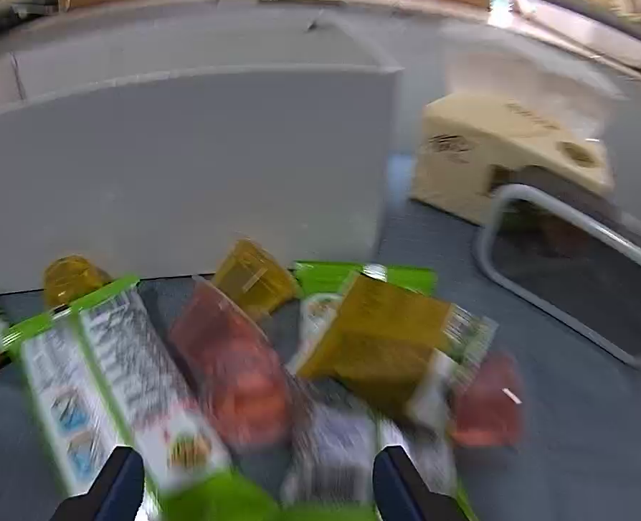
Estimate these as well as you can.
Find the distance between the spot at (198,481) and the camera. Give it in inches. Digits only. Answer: 5.2
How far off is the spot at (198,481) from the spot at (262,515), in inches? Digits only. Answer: 1.0
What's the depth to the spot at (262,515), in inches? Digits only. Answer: 5.2
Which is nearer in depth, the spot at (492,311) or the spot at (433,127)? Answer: spot at (492,311)
